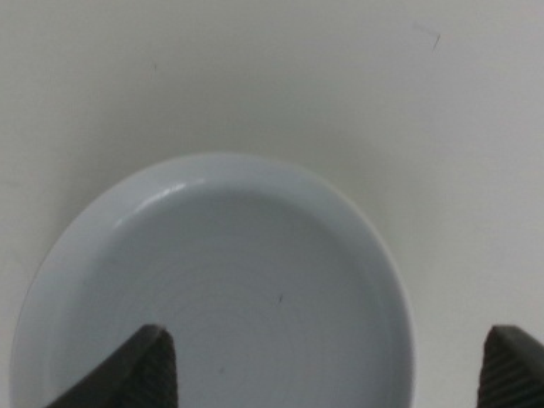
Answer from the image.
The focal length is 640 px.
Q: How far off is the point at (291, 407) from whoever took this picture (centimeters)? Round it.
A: 27 centimeters
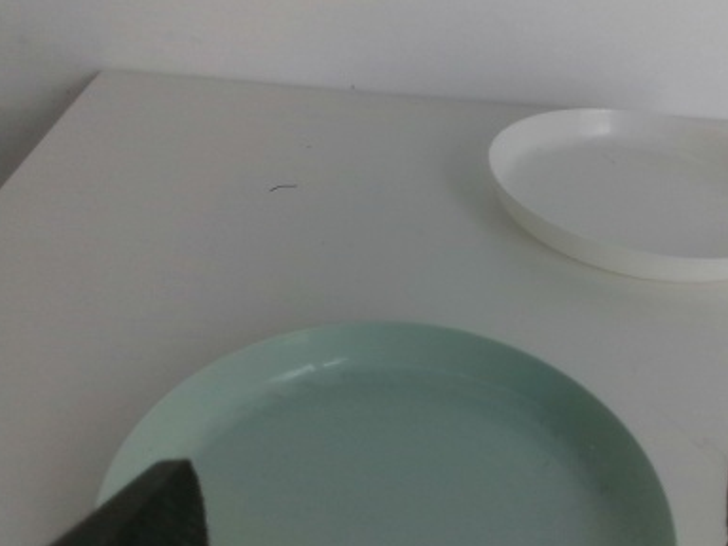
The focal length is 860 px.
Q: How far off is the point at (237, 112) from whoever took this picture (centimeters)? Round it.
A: 61 centimeters
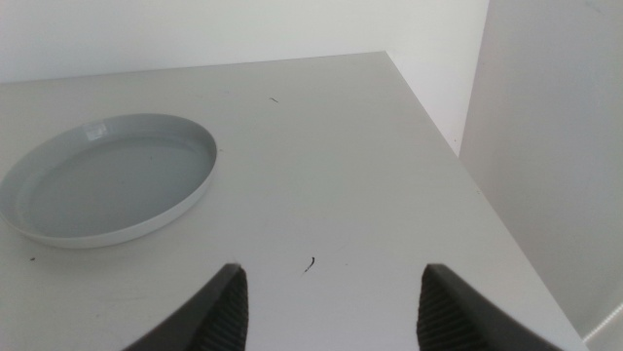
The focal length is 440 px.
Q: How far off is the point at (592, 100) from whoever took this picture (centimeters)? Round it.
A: 46 centimeters
